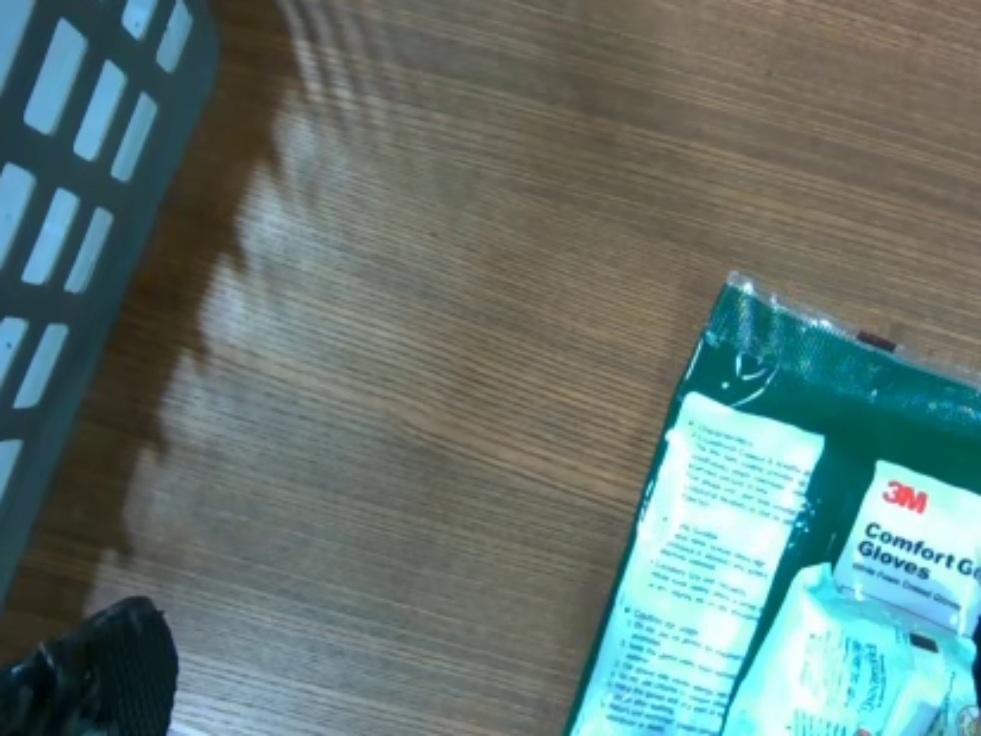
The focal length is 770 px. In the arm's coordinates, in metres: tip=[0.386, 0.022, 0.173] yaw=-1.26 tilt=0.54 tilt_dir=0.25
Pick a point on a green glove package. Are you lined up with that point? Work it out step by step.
Green glove package: at (842, 495)
Spot straight below the gripper: (554, 503)
Offset right in the picture ≈ 0.100 m
Offset up in the picture ≈ 0.005 m
Picture right, in the arm's axes = (cos(yaw), sin(yaw)) = (cos(-1.26), sin(-1.26)) = (0.306, -0.952)
Picture up, in the arm's axes = (-sin(yaw), cos(yaw)) = (0.952, 0.306)
Move = offset right × picture right + offset up × picture up = 0.100 × (0.306, -0.952) + 0.005 × (0.952, 0.306) = (0.035, -0.094) m
Target = tip + move = (0.386, 0.022) + (0.035, -0.094) = (0.421, -0.072) m
Distance to move = √(0.035² + (-0.094)²) = 0.100 m
Lined up (within 0.02 m)? 0.100 ≥ 0.02, so no
